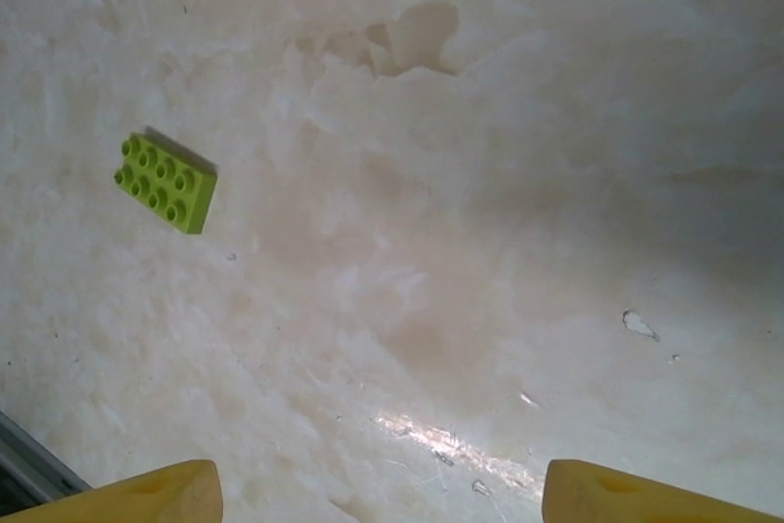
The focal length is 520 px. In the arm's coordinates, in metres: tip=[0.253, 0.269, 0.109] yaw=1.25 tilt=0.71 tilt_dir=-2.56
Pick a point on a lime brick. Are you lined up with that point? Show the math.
Lime brick: at (174, 188)
Where the gripper would land, going straight down: (541, 385)
Offset right in the image ~ -0.172 m
Offset up in the image ~ 0.080 m
Image right, in the arm's axes = (cos(yaw), sin(yaw)) = (cos(1.25), sin(1.25)) = (0.315, 0.949)
Image up, in the arm's axes = (-sin(yaw), cos(yaw)) = (-0.949, 0.315)
Move = offset right * image right + offset up * image up = -0.172 * (0.315, 0.949) + 0.080 * (-0.949, 0.315) = (-0.130, -0.138) m
Goal = tip + move = (0.253, 0.269) + (-0.130, -0.138) = (0.123, 0.131) m
Length of the move = sqrt((-0.130)**2 + (-0.138)**2) = 0.190 m
Lined up (within 0.02 m)? 0.190 >= 0.02, so no
